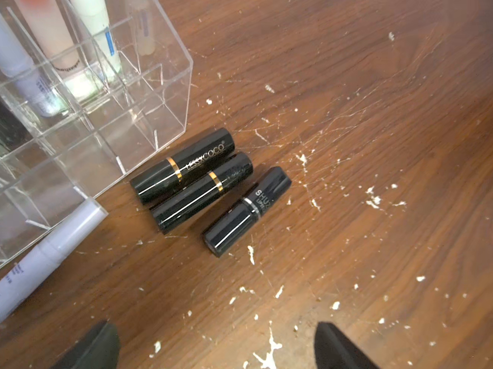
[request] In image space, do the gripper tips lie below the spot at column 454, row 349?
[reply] no
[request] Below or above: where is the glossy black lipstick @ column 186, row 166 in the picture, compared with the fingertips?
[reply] above
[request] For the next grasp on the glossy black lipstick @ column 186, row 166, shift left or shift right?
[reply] left
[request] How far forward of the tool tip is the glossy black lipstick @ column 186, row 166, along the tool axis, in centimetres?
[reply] 10.9 cm
